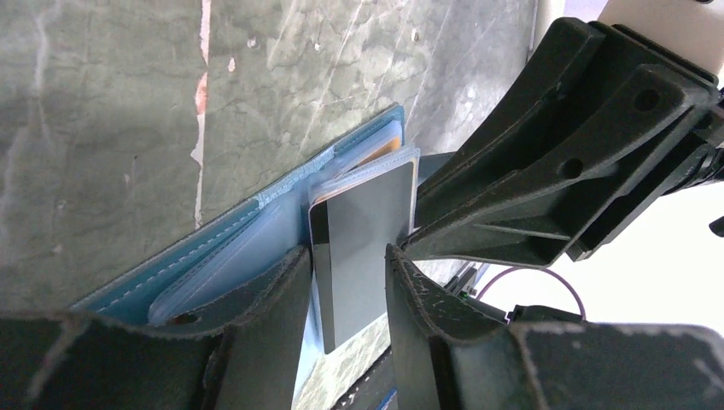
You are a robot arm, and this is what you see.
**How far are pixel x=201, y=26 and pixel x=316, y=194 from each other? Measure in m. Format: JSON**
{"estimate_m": 0.065}

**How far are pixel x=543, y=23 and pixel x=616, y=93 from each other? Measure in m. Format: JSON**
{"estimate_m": 0.319}

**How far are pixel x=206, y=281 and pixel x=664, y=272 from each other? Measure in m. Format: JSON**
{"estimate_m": 0.709}

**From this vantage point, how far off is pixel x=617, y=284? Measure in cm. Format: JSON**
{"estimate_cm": 61.2}

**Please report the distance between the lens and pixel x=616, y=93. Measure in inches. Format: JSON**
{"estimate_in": 5.3}

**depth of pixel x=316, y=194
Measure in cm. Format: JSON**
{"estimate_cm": 13.5}

